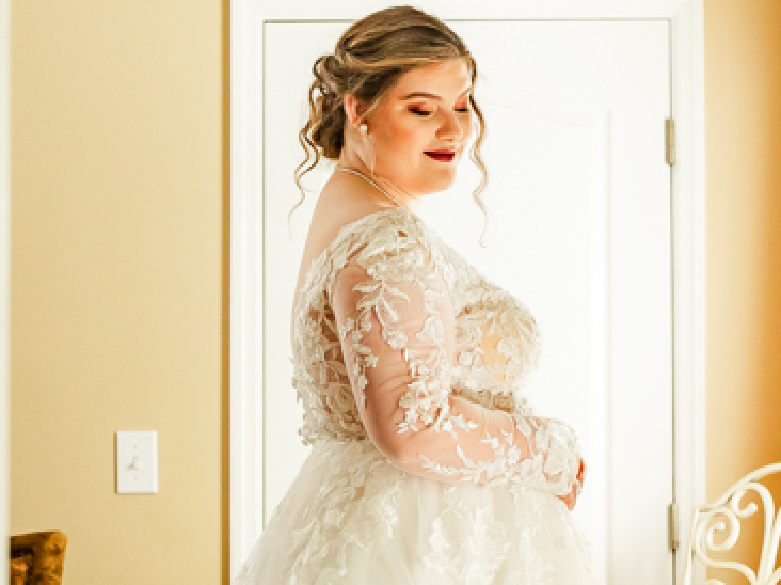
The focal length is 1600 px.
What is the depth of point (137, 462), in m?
3.436
